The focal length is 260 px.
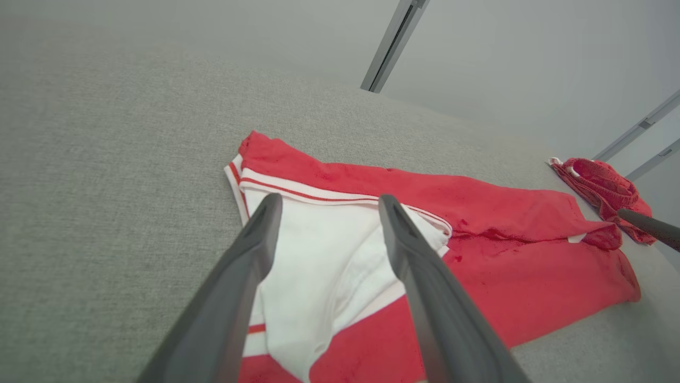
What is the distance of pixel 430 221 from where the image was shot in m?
0.213

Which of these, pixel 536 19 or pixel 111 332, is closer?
pixel 111 332

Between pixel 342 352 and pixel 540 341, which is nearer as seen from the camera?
pixel 342 352

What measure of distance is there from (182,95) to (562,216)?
437 mm

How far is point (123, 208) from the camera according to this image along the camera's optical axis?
155 millimetres

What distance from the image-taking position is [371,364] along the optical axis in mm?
139

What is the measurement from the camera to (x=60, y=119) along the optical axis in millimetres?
182

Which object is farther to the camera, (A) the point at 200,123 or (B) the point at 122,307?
(A) the point at 200,123

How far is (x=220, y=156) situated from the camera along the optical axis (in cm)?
20.8

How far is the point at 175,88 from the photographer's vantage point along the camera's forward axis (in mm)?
253

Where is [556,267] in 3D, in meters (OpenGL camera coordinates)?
(0.217, -0.085, -0.254)

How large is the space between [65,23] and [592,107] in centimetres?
135.0

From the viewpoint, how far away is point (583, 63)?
75.8 centimetres

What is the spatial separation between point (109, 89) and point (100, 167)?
0.333 ft

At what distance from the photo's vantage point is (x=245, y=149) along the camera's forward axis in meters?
0.197

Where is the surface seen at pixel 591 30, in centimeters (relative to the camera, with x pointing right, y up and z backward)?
(70.2, 42.5, -68.8)

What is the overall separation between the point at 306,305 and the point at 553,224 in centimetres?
29.7

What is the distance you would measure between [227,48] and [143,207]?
23.09 inches

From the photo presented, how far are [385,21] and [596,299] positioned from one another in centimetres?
65.1

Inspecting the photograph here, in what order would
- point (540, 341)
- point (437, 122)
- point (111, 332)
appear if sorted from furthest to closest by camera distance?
1. point (437, 122)
2. point (540, 341)
3. point (111, 332)

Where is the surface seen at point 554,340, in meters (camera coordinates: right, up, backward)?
(0.182, -0.134, -0.211)

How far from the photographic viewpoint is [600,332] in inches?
9.30

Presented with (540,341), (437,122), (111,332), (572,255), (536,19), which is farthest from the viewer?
(536,19)
